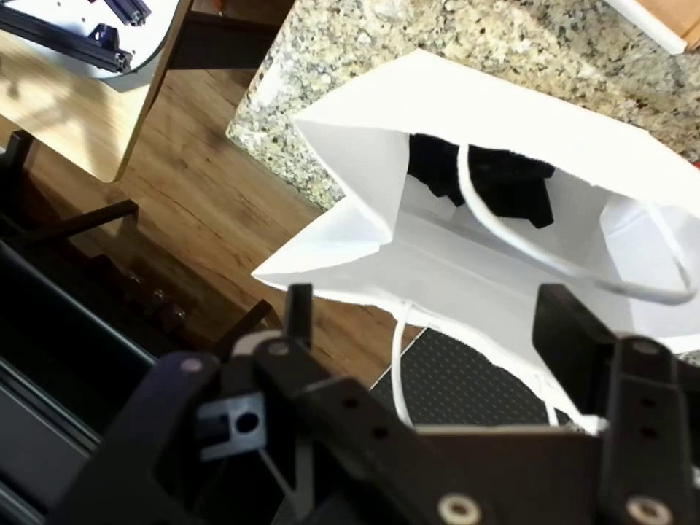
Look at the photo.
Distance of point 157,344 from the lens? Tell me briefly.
Its depth is about 129.9 centimetres.

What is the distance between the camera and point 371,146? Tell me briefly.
About 25.2 centimetres.

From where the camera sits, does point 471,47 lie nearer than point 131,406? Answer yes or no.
No.

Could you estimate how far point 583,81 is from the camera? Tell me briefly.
50.3 centimetres.

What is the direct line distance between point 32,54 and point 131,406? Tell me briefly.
Just about 81.3 centimetres.

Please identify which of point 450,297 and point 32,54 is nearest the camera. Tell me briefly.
Point 450,297, I think.

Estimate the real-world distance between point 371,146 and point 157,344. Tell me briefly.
118.2 centimetres

